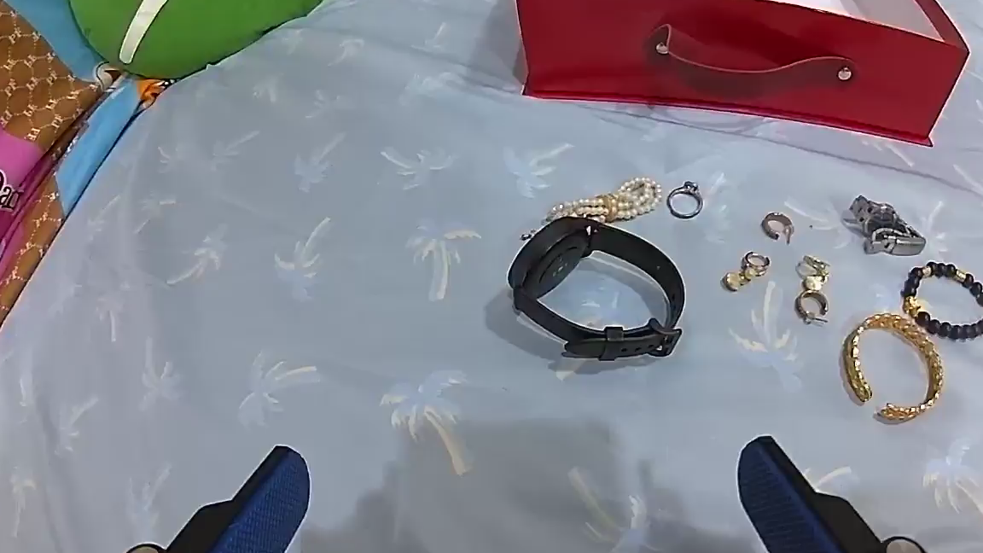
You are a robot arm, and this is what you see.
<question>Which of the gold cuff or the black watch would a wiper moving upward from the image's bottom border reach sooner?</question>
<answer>The gold cuff</answer>
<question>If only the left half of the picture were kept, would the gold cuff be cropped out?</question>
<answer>Yes</answer>
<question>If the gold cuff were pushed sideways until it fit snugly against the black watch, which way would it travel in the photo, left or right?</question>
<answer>Left</answer>
